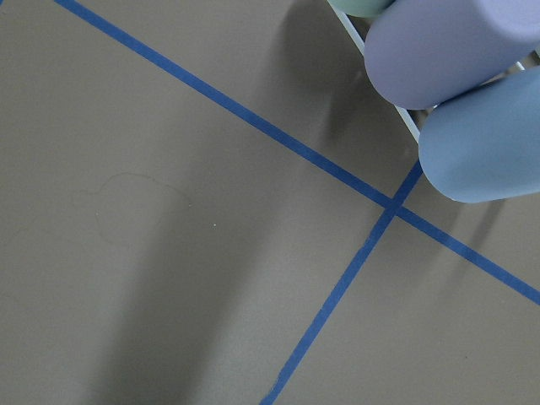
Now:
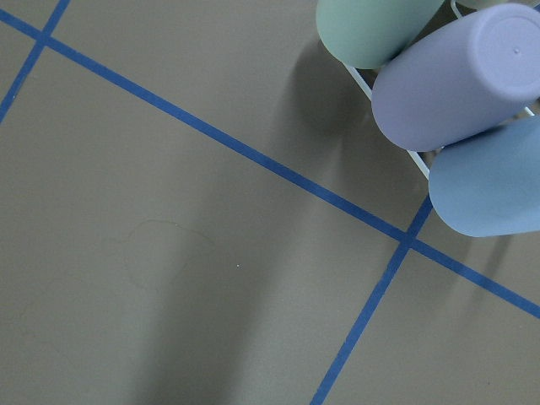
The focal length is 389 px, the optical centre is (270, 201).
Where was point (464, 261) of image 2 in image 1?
[450, 231]
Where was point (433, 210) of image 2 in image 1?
[422, 176]
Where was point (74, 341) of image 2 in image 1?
[39, 295]
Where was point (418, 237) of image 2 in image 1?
[404, 204]
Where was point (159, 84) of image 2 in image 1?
[139, 27]
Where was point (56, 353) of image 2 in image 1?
[19, 308]
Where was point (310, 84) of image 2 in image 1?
[301, 36]
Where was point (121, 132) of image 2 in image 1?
[97, 77]
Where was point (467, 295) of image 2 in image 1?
[451, 267]
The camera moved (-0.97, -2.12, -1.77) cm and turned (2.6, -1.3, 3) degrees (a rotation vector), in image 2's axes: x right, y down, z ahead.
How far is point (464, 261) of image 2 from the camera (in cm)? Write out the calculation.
In image 1: (450, 231)
Lens distortion: small
With the camera's turn undone = (450, 231) rotated by (-2.6, 1.3, -3) degrees = (463, 239)
Disparity in y = 239 − 261 = -22 px
Pixels from centre = 239 − 201 = 38 px
Depth = (focal length × move down − pixels from centre × move ahead) ÷ disparity = (389 × (-2.12) − 38 × (-1.77)) ÷ (-22) = (-824.68 − (-67.26)) ÷ (-22) = -757.42 ÷ (-22) = 34.4 cm
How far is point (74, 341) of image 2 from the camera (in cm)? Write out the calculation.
In image 1: (39, 295)
Lens distortion: small
With the camera's turn undone = (39, 295) rotated by (-2.6, 1.3, -3) degrees = (54, 324)
Disparity in x = 54 − 74 = -20 px
Pixels from centre = 54 − 270 = -216 px
Depth = (focal length × move right − pixels from centre × move ahead) ÷ disparity = (389 × (-0.97) − (-216) × (-1.77)) ÷ (-20) = (-377.33 − 382.32) ÷ (-20) = -759.65 ÷ (-20) = 38.0 cm
